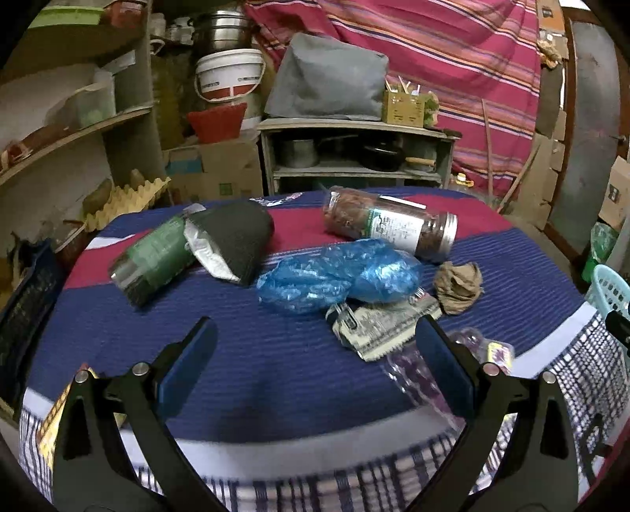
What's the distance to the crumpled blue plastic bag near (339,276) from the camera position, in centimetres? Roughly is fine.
18 centimetres
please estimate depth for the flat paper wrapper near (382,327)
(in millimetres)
174 millimetres
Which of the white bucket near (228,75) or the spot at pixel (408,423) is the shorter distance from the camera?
the spot at pixel (408,423)
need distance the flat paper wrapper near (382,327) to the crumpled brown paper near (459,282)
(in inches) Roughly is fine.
3 inches
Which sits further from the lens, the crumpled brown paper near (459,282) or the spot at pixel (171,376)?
the crumpled brown paper near (459,282)
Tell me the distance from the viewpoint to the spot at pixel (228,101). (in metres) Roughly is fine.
0.81 metres
